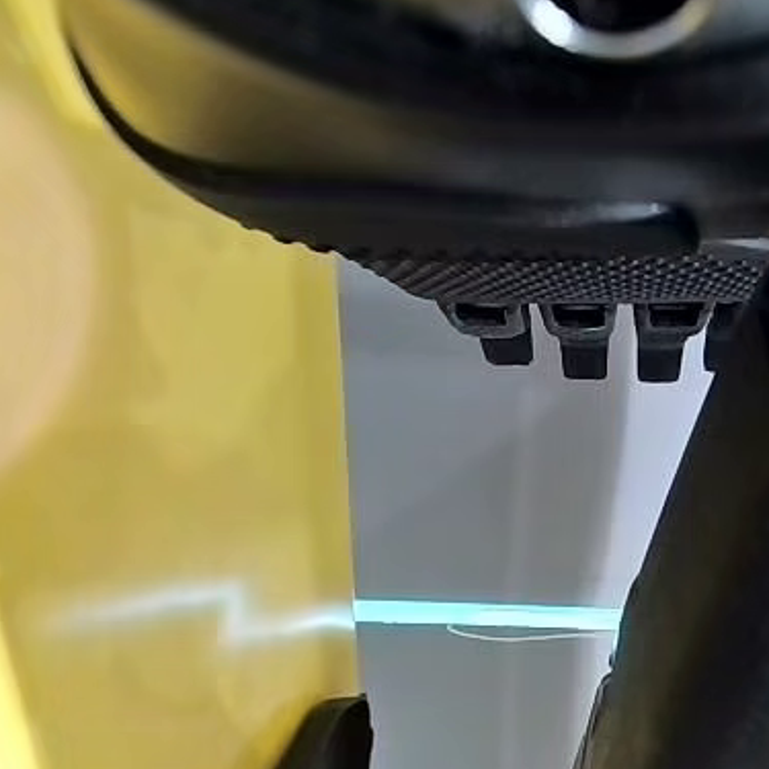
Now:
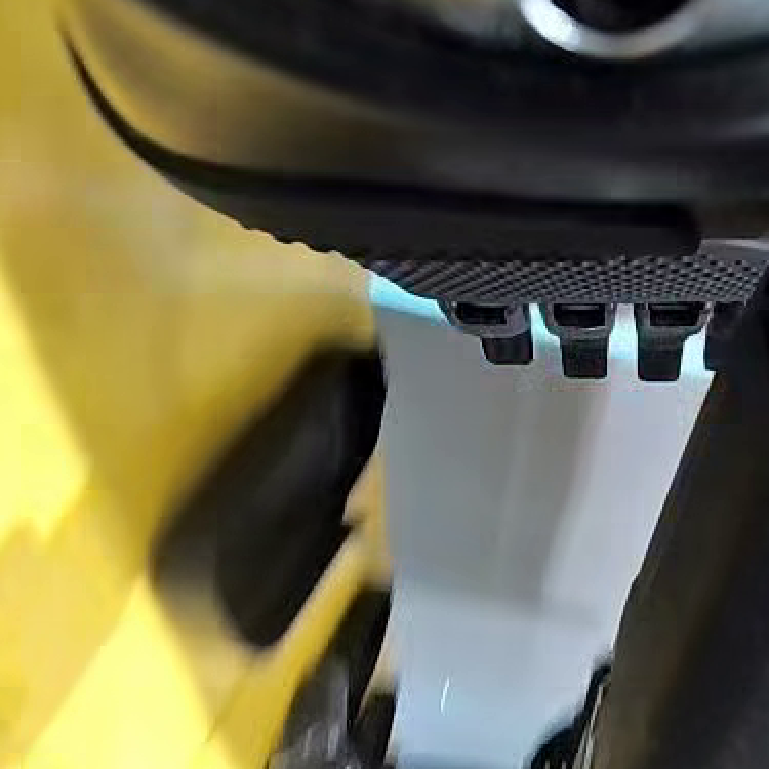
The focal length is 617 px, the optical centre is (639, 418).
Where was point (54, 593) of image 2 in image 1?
out of view
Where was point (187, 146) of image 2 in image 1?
on the gripper
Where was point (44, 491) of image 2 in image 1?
out of view
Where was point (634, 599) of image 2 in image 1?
on the gripper
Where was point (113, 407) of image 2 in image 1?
out of view
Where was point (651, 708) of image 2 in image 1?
on the gripper
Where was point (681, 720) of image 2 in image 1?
on the gripper
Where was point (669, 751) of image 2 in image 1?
on the gripper
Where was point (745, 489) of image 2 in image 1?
on the gripper
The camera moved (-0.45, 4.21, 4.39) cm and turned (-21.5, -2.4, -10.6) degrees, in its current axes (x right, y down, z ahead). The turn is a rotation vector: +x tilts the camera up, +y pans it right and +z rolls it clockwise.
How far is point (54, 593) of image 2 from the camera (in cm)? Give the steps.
Match in image 1: out of view, so can't triangulate
Depth ≈ 28.2 cm
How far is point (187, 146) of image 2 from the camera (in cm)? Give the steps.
Match in image 1: it moves with the camera, so can't triangulate
Depth ≈ 5.2 cm
